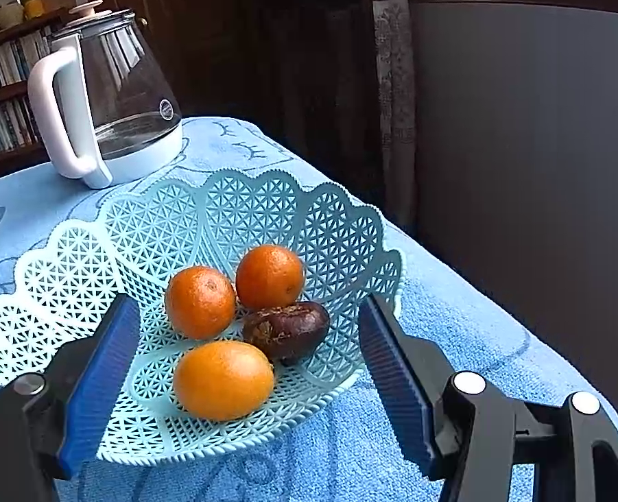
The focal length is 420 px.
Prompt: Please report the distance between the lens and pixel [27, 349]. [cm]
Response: 18 cm

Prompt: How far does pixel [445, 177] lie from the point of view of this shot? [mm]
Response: 1031 mm

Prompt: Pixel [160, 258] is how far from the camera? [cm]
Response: 28 cm

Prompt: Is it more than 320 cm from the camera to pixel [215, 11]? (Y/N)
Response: N

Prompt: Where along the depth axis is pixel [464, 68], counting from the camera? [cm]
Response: 82 cm

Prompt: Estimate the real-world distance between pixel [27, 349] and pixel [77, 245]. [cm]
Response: 9 cm

